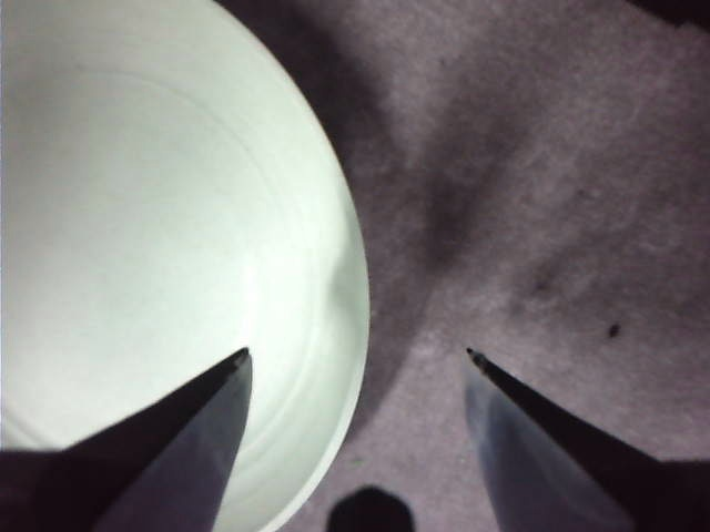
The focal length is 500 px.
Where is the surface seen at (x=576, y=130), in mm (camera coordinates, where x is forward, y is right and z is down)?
(141, 60, -38)

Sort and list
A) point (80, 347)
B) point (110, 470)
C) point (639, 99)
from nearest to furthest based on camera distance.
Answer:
point (110, 470), point (639, 99), point (80, 347)

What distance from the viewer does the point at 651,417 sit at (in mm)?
152

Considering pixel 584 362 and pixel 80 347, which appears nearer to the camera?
pixel 584 362

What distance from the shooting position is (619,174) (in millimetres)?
141

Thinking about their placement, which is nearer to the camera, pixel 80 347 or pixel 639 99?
pixel 639 99

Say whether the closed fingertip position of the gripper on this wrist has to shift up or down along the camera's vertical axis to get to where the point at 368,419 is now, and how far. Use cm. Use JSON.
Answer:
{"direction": "down", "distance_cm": 2.7}

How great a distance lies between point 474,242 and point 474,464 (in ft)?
0.245

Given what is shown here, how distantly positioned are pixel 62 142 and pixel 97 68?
29mm

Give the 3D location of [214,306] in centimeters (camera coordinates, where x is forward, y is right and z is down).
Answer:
(17.4, -5.2, 1.5)

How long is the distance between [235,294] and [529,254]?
97 millimetres

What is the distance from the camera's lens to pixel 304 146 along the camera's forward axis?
0.453 ft

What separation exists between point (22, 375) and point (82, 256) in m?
0.059

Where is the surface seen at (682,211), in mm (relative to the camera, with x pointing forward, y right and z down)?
(140, 89, -15)

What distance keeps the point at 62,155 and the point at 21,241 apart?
0.123 ft

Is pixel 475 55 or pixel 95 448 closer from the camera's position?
pixel 95 448

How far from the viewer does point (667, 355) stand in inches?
5.81

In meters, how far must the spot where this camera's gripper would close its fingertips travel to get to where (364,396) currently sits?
0.041

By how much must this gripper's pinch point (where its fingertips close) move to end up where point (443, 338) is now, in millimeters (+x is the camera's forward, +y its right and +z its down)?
(27, 26, -2)

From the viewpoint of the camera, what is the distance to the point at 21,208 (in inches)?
7.17

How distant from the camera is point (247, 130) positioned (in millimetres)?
153

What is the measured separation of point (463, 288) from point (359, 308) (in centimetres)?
3.5

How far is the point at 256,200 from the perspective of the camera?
163 millimetres

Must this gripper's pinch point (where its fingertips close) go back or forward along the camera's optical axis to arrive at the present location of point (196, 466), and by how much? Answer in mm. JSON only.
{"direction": "back", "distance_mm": 37}

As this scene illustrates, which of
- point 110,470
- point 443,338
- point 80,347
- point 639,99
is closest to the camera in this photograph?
point 110,470

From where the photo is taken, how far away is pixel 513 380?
0.372ft

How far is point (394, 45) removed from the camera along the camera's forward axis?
5.79 inches
